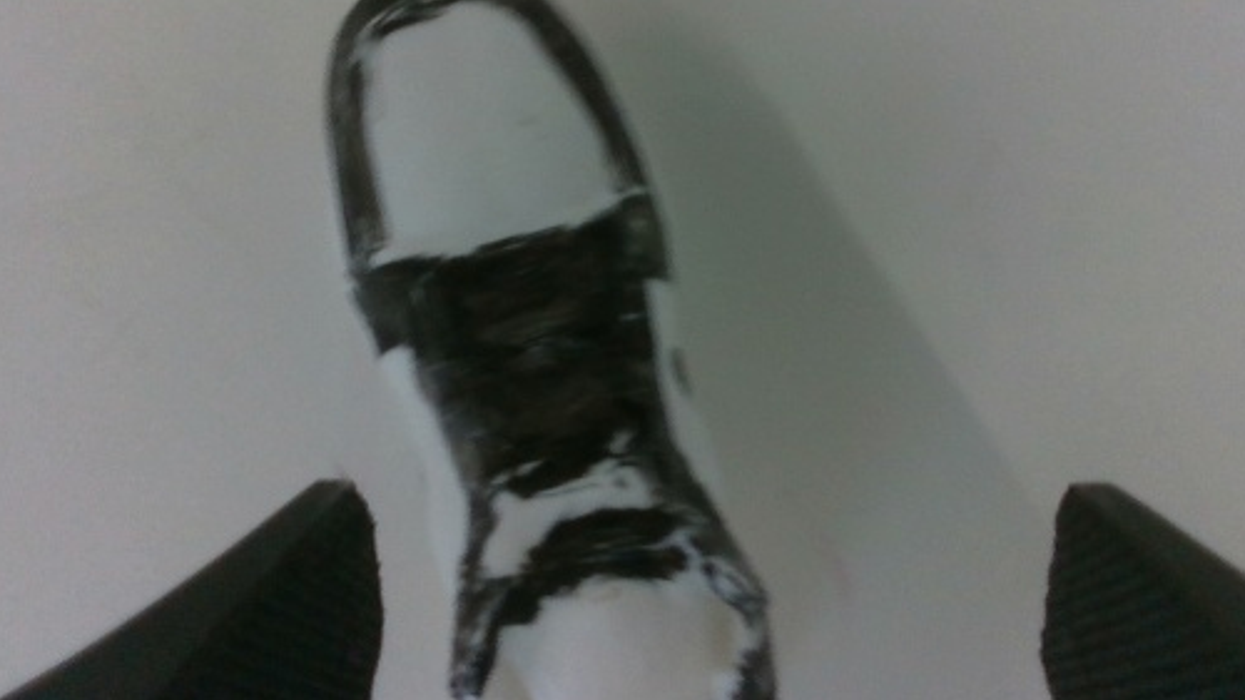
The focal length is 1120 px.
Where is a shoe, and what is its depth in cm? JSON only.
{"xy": [499, 208], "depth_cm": 17.4}
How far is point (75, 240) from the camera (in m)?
0.204
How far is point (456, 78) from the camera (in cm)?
17.6
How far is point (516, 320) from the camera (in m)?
0.172
